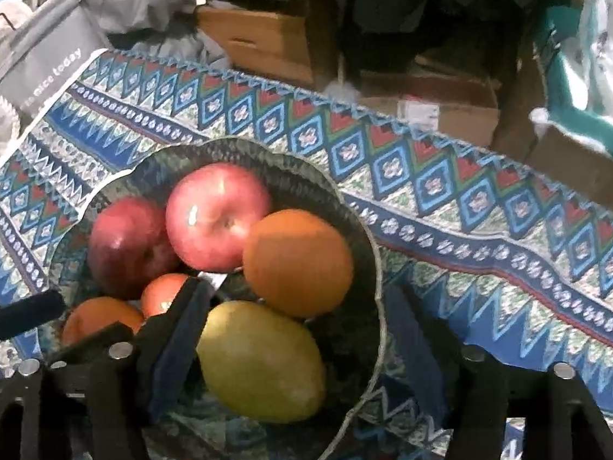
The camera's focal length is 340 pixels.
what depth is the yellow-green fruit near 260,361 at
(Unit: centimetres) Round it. 15 cm
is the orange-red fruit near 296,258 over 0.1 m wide Nope
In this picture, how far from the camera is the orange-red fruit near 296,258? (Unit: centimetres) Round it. 17 cm
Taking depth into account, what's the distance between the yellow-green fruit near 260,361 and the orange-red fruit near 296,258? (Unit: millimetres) 56 mm
